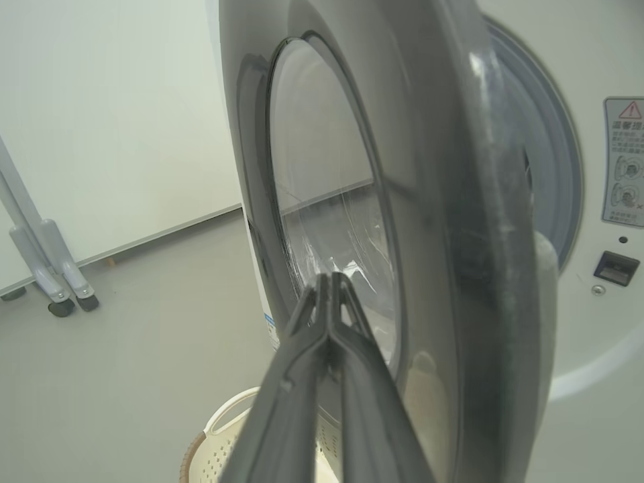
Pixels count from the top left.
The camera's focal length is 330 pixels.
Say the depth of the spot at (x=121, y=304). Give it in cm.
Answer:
about 96.4 cm
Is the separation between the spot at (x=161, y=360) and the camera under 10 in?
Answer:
no
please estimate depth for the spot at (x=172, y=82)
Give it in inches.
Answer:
about 39.9 in
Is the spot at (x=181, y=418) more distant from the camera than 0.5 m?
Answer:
yes
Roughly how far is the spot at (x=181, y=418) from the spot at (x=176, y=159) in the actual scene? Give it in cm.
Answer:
about 78.9 cm
